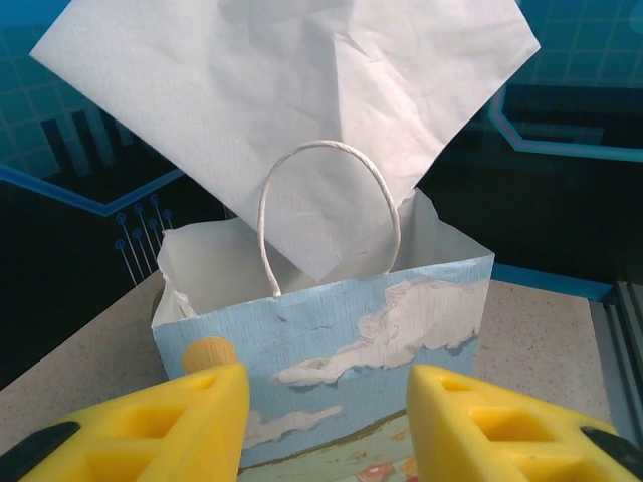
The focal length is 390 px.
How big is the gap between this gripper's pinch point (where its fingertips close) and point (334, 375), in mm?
166

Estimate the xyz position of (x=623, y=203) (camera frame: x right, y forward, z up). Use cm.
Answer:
(44.5, 56.9, 5.5)

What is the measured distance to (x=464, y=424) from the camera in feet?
0.209

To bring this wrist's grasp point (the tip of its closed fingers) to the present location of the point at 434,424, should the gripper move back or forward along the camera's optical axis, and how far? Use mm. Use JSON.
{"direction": "back", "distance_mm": 21}

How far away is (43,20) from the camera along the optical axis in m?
0.478

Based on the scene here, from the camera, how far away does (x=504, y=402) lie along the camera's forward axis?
0.071 metres

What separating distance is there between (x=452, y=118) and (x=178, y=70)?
0.518 feet

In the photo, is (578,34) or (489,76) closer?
(489,76)

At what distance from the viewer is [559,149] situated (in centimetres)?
57.0

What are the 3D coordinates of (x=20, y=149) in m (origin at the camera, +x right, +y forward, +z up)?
(-0.372, 0.479, 0.113)

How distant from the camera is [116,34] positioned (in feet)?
0.645

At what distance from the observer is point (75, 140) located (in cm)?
54.0

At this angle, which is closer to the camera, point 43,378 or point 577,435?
point 577,435

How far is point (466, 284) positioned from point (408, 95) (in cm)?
12.1

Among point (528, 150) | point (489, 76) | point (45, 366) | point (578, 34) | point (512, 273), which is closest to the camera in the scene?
point (489, 76)

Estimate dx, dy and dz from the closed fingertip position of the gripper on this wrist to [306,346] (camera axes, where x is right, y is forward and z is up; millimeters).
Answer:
(-10, 144, -30)

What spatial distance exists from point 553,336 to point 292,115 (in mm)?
501

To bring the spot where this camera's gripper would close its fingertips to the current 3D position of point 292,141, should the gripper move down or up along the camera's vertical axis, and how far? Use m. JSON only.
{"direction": "up", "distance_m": 0.091}

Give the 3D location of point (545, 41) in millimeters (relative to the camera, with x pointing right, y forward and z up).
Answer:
(298, 515, 265)

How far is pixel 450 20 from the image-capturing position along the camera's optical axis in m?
0.212

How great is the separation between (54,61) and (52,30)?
14mm

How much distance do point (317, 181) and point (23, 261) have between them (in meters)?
0.472

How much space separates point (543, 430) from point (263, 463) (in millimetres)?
263

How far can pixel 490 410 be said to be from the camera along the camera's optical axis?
69 millimetres

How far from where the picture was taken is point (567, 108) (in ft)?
1.776

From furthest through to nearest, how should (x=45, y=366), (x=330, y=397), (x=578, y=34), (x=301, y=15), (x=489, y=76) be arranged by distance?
(x=45, y=366)
(x=578, y=34)
(x=330, y=397)
(x=489, y=76)
(x=301, y=15)

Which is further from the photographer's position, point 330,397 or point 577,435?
point 330,397
